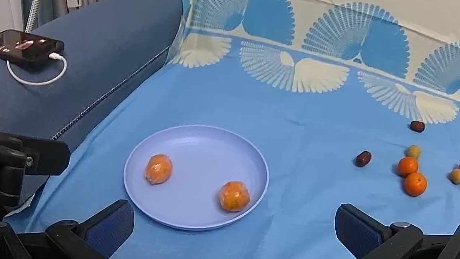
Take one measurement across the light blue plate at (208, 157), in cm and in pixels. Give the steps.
True size ≈ 19.8 cm
Edges: (124, 178), (268, 178)
Apparent size = 268 - 124 = 144 px
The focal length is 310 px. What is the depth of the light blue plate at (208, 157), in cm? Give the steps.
Distance from the camera = focal length · true size / apparent size = 310 · 19.8 / 144 = 42.6 cm
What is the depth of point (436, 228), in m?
0.368
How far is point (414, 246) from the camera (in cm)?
7.4
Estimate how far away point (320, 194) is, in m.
0.430
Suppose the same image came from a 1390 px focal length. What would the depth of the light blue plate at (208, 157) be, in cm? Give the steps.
Distance from the camera = focal length · true size / apparent size = 1390 · 19.8 / 144 = 191.1 cm
